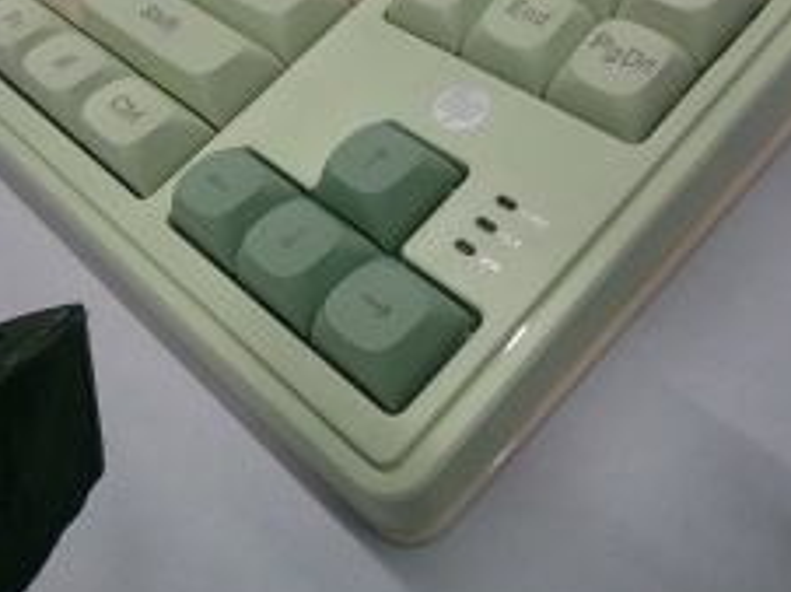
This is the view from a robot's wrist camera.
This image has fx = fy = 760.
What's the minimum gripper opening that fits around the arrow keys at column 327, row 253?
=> Edge to edge, the arrow keys at column 327, row 253 span 1.7 centimeters.
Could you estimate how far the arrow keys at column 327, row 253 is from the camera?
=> The distance between the camera and the arrow keys at column 327, row 253 comes out to 11.4 centimeters.
